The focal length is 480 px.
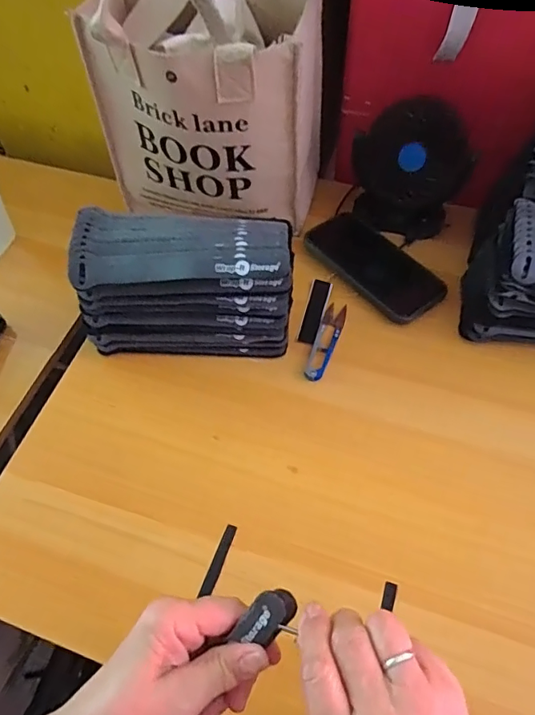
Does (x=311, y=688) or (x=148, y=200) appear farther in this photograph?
(x=148, y=200)

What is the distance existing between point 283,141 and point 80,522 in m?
0.42

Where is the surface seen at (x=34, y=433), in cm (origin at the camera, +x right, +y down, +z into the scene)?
(-23.0, 7.5, 46.9)

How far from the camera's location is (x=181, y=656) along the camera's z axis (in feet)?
0.88

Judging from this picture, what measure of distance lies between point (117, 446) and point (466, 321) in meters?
0.38

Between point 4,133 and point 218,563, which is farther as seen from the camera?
point 4,133

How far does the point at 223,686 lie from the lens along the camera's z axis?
26.1 centimetres

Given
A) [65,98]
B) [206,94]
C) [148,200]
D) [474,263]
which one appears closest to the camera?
[206,94]

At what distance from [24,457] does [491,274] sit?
485 millimetres

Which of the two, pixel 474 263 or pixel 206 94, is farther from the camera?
pixel 474 263

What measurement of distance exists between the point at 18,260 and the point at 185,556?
1.503 feet

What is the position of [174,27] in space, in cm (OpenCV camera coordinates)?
(-9.2, -32.3, 49.6)

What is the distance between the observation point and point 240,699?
27.9 centimetres

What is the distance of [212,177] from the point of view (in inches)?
20.73

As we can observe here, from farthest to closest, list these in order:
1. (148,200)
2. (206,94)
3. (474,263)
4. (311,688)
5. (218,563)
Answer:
1. (148,200)
2. (474,263)
3. (206,94)
4. (218,563)
5. (311,688)

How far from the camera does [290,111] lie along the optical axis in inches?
18.39

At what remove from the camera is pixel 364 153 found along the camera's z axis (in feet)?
1.81

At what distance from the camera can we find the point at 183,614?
0.27 m

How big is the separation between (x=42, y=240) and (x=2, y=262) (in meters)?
0.06

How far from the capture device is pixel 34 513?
0.44 metres

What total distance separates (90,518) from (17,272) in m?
0.38

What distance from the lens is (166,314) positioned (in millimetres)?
479

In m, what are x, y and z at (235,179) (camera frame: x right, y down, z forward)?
(-0.035, -0.186, 0.522)
